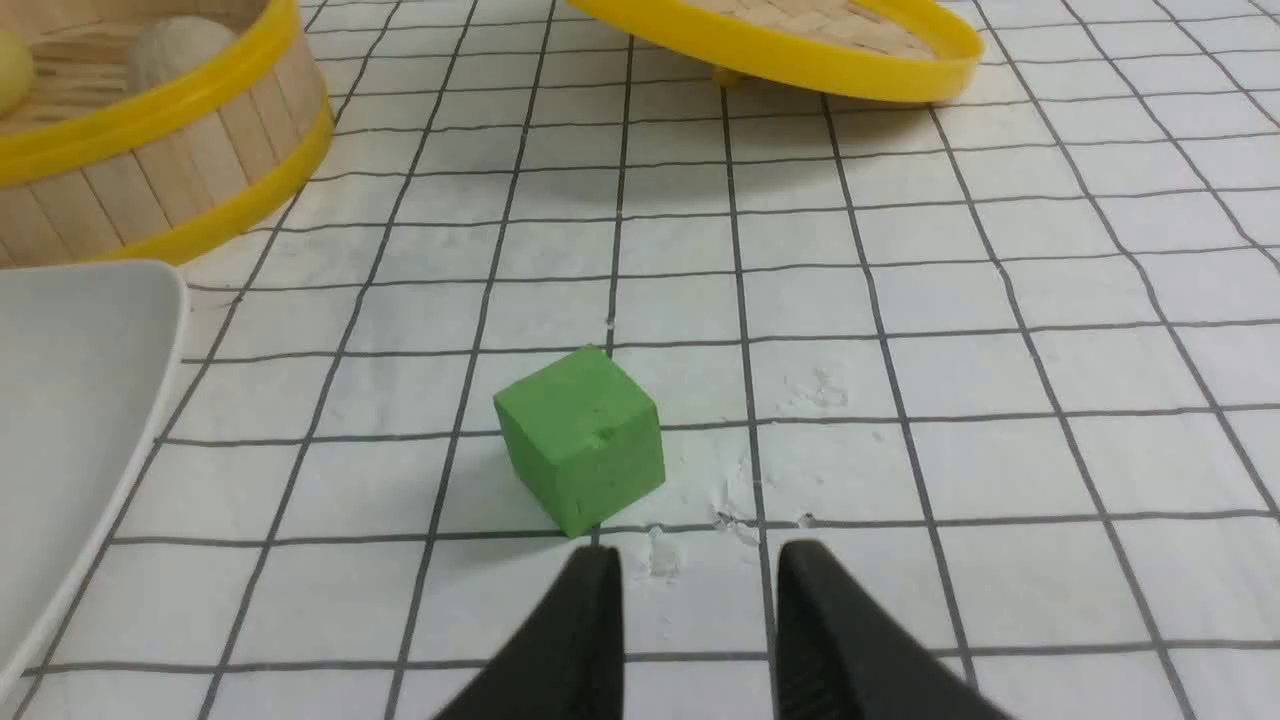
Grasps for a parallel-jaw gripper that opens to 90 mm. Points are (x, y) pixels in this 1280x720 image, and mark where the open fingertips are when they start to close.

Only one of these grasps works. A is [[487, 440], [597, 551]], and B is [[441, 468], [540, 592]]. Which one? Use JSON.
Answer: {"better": "A", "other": "misses"}

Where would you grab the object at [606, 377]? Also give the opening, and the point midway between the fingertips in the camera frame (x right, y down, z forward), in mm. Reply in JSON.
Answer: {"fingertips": [[501, 511], [662, 420]], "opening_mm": 57, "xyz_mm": [-22, 26, 269]}

